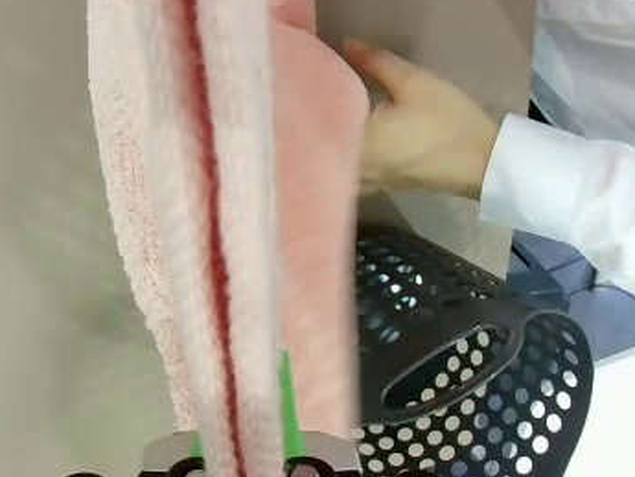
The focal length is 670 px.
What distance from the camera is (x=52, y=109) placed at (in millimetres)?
433

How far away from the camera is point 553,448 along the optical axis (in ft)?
1.679

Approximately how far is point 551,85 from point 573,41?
0.052 metres

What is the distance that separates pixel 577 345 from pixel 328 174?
0.956ft

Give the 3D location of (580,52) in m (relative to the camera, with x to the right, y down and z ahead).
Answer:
(0.227, -0.154, 0.521)

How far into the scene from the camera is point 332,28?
487mm

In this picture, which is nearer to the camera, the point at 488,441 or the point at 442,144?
the point at 442,144

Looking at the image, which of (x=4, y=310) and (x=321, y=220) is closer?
(x=321, y=220)

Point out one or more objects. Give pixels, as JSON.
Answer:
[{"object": "towel", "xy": [201, 139]}, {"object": "basket", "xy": [457, 360]}]

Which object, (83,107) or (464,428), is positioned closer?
(83,107)

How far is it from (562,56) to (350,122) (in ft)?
1.200

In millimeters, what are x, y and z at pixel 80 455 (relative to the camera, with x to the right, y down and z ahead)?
(-214, 203, 562)

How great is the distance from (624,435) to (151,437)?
729mm

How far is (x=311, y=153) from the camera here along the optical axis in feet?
0.808

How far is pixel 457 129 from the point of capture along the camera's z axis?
0.432 metres

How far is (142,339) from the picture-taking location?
535 mm

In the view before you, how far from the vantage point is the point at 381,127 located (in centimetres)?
43.0

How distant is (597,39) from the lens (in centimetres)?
50.0
